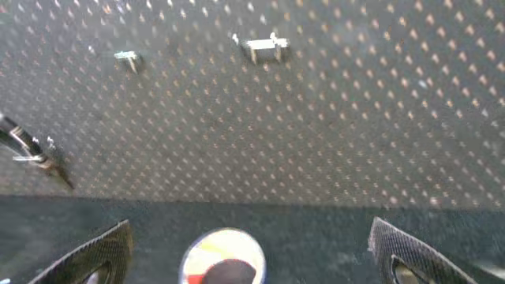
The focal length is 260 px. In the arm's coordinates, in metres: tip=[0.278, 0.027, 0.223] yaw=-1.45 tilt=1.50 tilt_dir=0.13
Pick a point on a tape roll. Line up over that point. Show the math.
Tape roll: at (222, 256)
Going straight down, the gripper lands: below the picture
Gap right in the picture: about -0.058 m
Gap up in the picture: about 0.126 m
Picture right, in the arm's axes = (cos(yaw), sin(yaw)) = (cos(-1.45), sin(-1.45)) = (0.121, -0.993)
Picture up, in the arm's axes = (-sin(yaw), cos(yaw)) = (0.993, 0.121)
Move = gap right * picture right + gap up * picture up = -0.058 * (0.121, -0.993) + 0.126 * (0.993, 0.121) = (0.118, 0.073) m
Target = tip + move = (0.278, 0.027) + (0.118, 0.073) = (0.396, 0.100) m
Length of the move = sqrt(0.118^2 + 0.073^2) = 0.139 m
Already lined up (within 0.02 m)? 0.139 >= 0.02, so no
